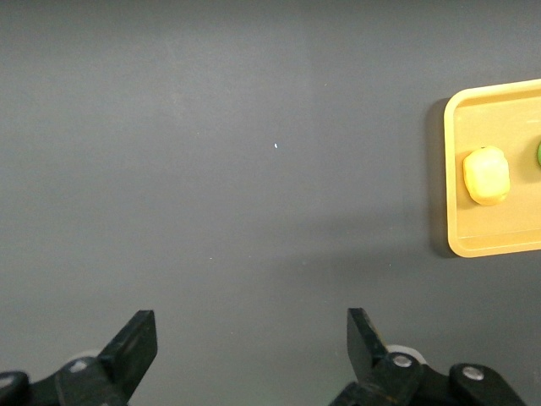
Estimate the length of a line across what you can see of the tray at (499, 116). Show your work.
Actual size ≈ 26.0 cm
Edges: (492, 86), (492, 254)
Size in pixels = 254 - 86 = 168 px
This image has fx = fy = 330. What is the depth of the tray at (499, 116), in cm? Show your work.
Depth = focal length · actual size / size in pixels = 330 · 26.0 / 168 = 51.1 cm
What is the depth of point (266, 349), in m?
0.585
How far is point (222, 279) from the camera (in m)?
0.563
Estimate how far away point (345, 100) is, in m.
0.510
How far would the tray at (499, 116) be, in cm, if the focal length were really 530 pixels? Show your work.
Depth = focal length · actual size / size in pixels = 530 · 26.0 / 168 = 82.0 cm
